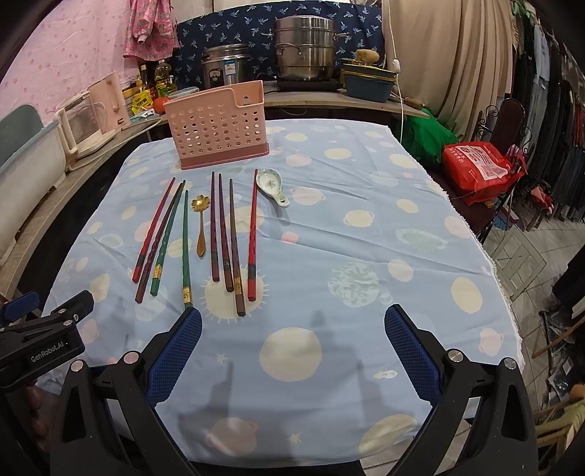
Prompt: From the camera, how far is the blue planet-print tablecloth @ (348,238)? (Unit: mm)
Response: 258 millimeters

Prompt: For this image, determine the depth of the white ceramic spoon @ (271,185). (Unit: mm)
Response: 332 millimeters

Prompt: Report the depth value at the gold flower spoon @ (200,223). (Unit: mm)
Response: 288 millimeters

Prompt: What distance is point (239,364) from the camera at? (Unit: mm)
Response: 167 millimeters

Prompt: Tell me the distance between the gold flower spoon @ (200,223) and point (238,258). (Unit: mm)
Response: 90 millimeters

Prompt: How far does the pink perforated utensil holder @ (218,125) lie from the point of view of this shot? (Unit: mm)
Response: 353 millimeters

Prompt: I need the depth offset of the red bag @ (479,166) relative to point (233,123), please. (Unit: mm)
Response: 330 millimeters

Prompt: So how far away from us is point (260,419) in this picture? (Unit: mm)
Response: 136 millimeters

